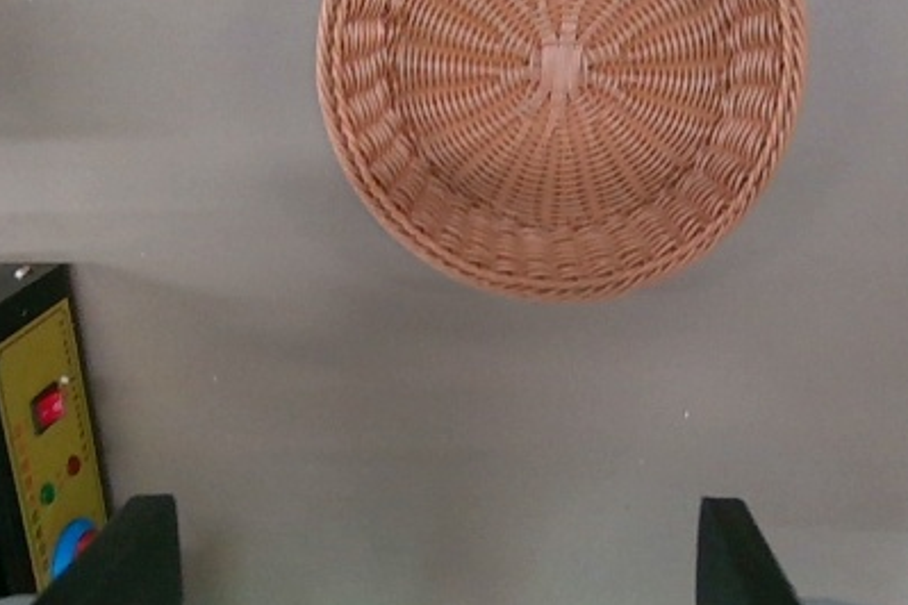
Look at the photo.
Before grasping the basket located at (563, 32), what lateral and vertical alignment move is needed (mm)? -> right by 48, up by 109
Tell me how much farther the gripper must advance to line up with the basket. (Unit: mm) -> 429
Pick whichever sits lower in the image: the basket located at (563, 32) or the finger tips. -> the finger tips
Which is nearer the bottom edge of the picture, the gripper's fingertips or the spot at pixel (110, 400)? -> the gripper's fingertips
